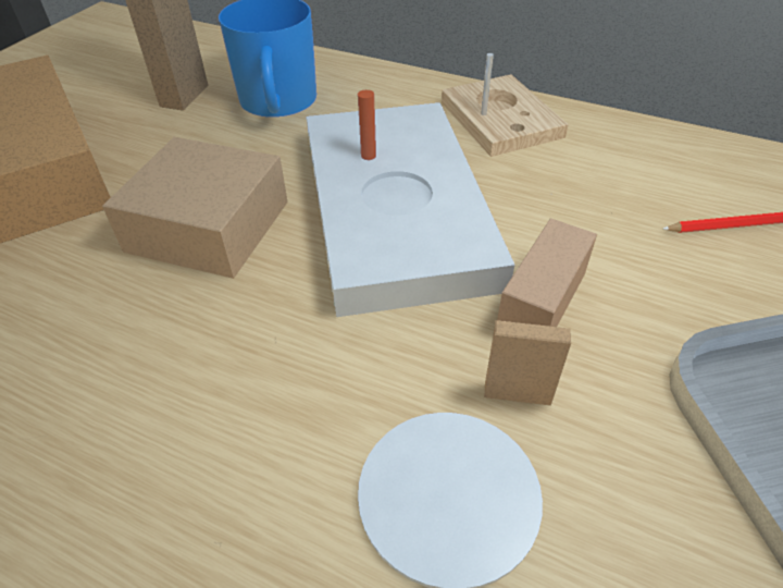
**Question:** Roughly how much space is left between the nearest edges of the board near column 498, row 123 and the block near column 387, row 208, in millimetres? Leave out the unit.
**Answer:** 23

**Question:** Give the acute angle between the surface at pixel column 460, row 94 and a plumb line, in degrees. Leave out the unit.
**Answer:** 90

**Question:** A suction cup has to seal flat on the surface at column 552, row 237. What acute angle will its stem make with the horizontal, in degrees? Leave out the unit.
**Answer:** 90

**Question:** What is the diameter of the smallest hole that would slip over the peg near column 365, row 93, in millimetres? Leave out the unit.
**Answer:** 13

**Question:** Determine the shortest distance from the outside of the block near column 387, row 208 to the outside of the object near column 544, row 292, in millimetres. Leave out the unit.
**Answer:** 6

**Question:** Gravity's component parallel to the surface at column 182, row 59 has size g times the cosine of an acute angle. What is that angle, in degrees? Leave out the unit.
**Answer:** 0

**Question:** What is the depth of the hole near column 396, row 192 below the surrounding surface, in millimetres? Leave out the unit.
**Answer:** 5

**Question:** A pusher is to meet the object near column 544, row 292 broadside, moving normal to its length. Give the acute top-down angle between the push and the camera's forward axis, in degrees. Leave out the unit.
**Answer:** 59

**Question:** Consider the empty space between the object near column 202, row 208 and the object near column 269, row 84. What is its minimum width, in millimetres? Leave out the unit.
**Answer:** 82

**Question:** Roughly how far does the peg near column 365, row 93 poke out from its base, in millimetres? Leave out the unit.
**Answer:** 55

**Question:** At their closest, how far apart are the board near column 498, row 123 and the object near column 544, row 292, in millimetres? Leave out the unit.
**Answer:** 135

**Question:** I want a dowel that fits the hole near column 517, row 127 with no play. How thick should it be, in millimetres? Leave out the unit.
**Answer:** 13

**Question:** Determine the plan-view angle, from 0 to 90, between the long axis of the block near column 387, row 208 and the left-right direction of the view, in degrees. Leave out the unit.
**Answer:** 80

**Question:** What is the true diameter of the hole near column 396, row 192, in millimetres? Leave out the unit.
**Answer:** 55

